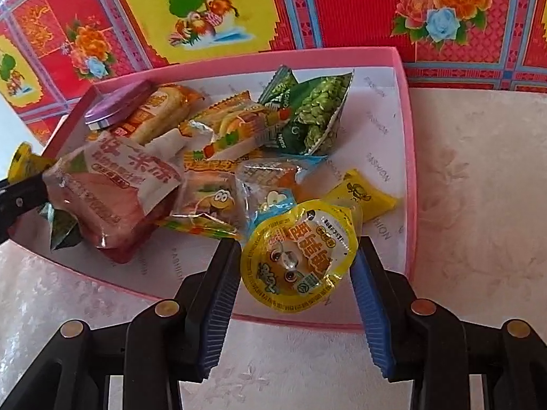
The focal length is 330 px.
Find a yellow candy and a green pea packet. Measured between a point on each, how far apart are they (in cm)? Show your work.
Yellow candy: at (354, 186), depth ≈ 15.9 cm
Green pea packet: at (316, 102), depth ≈ 18.3 cm
Difference in the image plane ≈ 4.9 cm
Depth difference = 18.3 − 15.9 = 2.4 cm
Total distance = √(difference in the image plane² + depth difference²) = √(4.9² + 2.4²) = 5.5 cm
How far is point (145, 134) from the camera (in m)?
0.22
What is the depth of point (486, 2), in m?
0.17
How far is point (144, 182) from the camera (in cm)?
16.9
